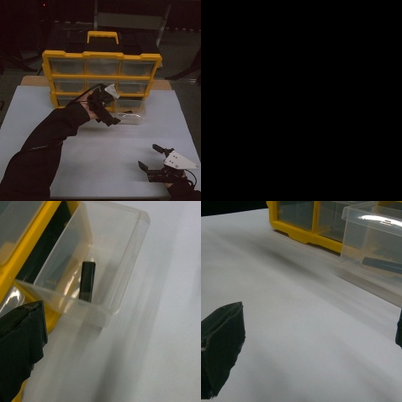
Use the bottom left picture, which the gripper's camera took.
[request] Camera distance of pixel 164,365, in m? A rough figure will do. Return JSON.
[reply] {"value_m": 0.22}
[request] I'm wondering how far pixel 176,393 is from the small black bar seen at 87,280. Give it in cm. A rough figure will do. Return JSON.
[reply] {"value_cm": 18}
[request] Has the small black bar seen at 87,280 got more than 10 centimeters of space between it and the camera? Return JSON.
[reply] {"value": true}
